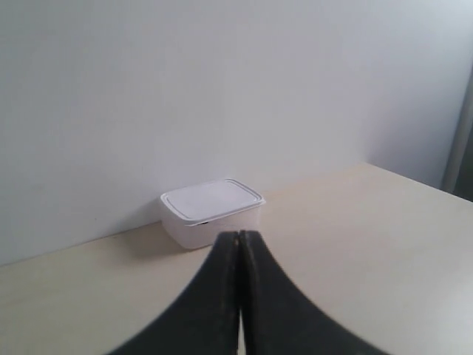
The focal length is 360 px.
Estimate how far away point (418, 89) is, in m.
1.11
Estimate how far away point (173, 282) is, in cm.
57.4
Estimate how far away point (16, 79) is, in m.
0.53
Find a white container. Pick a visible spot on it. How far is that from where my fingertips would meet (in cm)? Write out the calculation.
Where the fingertips would meet: pixel (240, 258), depth: about 12.0 cm
White container: pixel (201, 211), depth: about 66.2 cm
Ahead = object depth - fingertip depth = 66.2 - 12.0 = 54.2 cm
Right of the fingertips: about -6.3 cm
Down from the fingertips: about 5.9 cm
Straight-line distance = sqrt(ahead^2 + right^2 + down^2) = sqrt(54.2^2 + (-6.3)^2 + 5.9^2) = 54.9 cm
